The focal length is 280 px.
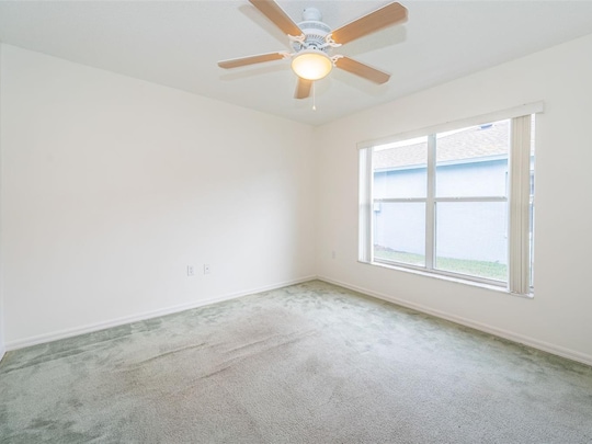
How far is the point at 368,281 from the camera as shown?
3844 mm

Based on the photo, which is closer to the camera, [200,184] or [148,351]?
[148,351]

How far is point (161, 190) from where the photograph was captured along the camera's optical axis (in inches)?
128

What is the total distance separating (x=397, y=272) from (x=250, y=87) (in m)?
2.81

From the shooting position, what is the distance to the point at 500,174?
2.65 m

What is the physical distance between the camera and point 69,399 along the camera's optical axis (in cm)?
188

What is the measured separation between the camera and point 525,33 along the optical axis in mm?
2042

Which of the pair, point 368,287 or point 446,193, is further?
point 368,287

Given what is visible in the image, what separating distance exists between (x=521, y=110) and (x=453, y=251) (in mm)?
1526

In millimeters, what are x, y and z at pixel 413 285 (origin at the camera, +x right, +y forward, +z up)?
(1427, 3262, -763)

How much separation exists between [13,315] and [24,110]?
5.78ft

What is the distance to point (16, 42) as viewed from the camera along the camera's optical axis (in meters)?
2.48

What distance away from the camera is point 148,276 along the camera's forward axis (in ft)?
10.5

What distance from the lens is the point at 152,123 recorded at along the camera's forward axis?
319cm

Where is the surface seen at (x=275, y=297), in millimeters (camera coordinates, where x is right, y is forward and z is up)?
(-253, 3781, -1016)

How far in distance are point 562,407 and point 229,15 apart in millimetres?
3369

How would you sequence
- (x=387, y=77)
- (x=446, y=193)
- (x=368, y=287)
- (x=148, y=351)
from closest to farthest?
(x=387, y=77) < (x=148, y=351) < (x=446, y=193) < (x=368, y=287)

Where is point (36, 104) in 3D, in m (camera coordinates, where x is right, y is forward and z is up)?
(-2.26, 2.63, 1.03)

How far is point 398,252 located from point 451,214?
2.88 feet

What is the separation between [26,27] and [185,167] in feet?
5.20

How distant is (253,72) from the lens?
9.26 ft

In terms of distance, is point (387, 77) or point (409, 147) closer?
point (387, 77)

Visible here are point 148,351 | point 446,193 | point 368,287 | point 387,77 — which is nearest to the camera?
point 387,77
